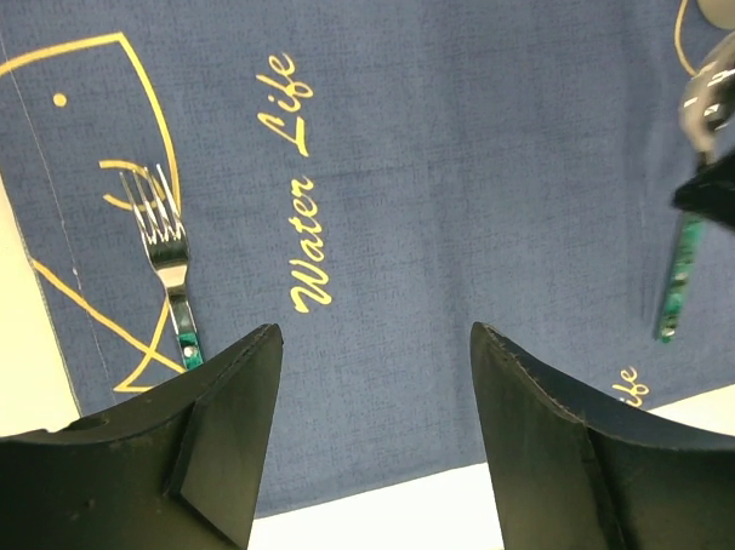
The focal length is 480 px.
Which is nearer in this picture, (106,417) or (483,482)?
(106,417)

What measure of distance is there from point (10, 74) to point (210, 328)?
173 mm

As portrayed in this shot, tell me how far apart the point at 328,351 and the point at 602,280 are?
21.1 cm

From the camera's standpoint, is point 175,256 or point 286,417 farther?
point 286,417

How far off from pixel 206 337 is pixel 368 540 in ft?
0.658

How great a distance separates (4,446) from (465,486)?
372 millimetres

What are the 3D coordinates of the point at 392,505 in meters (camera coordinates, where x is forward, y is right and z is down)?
(0.354, 0.019, 0.174)

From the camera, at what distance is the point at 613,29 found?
1.032 feet

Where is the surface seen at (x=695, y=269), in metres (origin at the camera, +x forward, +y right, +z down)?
(0.370, 0.260, -0.004)

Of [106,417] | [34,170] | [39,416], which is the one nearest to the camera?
[106,417]

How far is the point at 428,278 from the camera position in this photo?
0.322 m

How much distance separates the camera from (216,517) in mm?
92

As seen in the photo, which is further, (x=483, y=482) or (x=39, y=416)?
(x=483, y=482)

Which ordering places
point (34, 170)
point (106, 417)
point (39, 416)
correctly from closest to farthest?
point (106, 417) → point (34, 170) → point (39, 416)

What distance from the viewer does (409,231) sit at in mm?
312

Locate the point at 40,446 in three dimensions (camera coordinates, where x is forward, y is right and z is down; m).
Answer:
(0.045, -0.031, 0.016)

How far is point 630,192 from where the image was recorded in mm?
343

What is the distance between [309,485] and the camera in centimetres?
33.3

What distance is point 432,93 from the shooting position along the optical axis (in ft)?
0.977

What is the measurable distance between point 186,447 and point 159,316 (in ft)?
0.764

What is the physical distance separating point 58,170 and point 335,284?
0.559ft

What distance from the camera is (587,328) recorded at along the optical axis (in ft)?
1.181

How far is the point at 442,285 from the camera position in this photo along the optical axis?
32.5 centimetres
